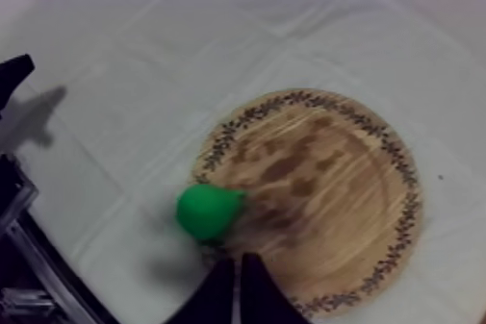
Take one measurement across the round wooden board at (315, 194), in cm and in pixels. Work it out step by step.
True span ≈ 30.7 cm
Endpoints: (223, 120), (402, 265)
Apparent span = √((402 - 223)² + (265 - 120)²) = 230 px
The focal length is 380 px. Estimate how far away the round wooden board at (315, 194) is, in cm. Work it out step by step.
Distance from the camera = focal length × true span / apparent span = 380 × 30.7 / 230 = 50.7 cm
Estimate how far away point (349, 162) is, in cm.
49.3
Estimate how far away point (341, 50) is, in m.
0.545
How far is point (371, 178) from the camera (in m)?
0.485
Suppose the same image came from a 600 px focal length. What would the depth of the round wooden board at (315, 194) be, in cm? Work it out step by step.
Distance from the camera = focal length × true span / apparent span = 600 × 30.7 / 230 = 80.1 cm
